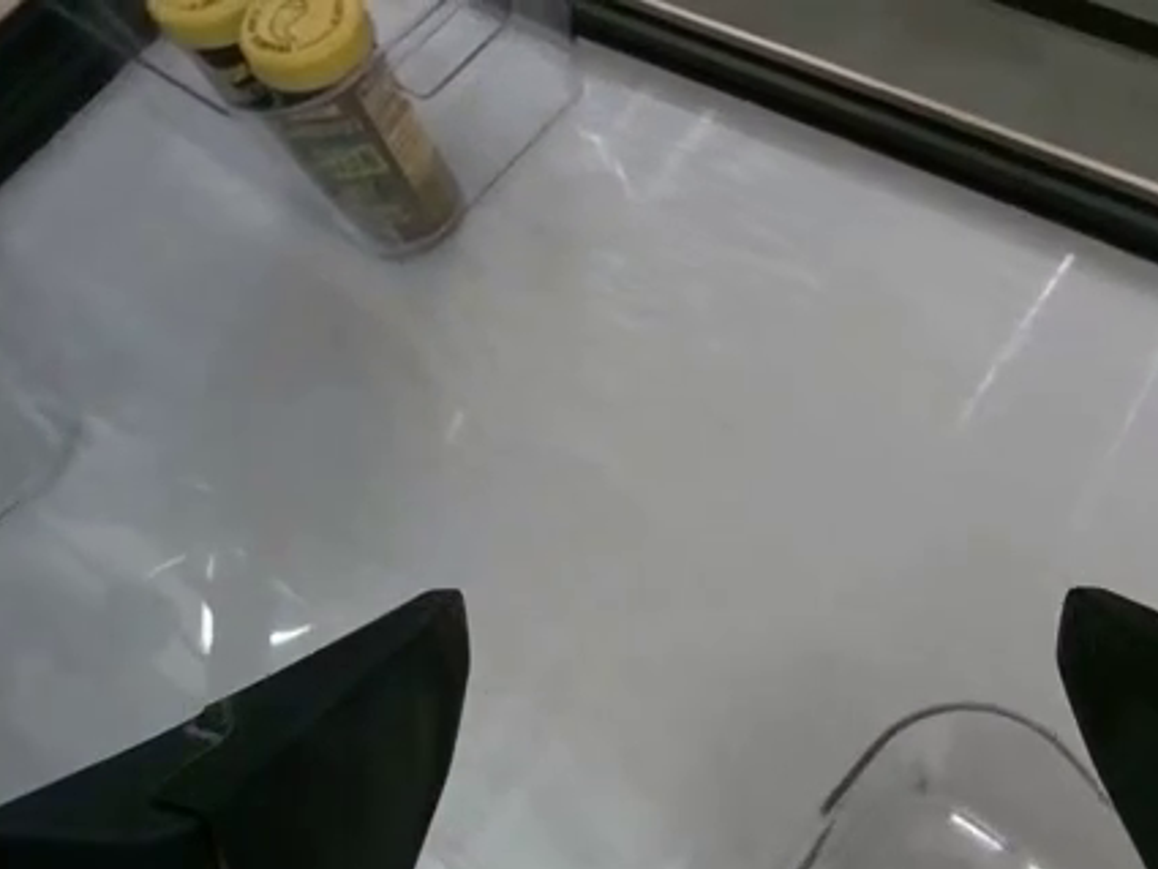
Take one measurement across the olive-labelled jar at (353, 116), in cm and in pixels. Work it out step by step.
Physical span ≈ 5.3 cm
Opposite edges: (291, 149), (402, 91)
Span in pixels = √((402 - 291)² + (149 - 91)²) = 125 px
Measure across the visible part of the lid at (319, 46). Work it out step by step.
Physical span ≈ 4.8 cm
Opposite edges: (241, 46), (371, 46)
Span in pixels = 371 - 241 = 130 px
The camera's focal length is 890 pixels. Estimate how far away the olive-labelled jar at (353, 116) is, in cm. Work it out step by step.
Distance from the camera = focal length × physical span / span in pixels = 890 × 5.3 / 125 = 37.7 cm
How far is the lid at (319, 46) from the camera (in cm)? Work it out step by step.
Distance from the camera = focal length × physical span / span in pixels = 890 × 4.8 / 130 = 32.9 cm
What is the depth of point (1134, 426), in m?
0.351
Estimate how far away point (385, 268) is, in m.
0.429
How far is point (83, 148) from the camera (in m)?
0.492
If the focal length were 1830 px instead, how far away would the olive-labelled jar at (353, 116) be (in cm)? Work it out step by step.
Distance from the camera = focal length × physical span / span in pixels = 1830 × 5.3 / 125 = 77.6 cm
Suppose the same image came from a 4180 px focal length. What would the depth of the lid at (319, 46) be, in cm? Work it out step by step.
Distance from the camera = focal length × physical span / span in pixels = 4180 × 4.8 / 130 = 154.3 cm
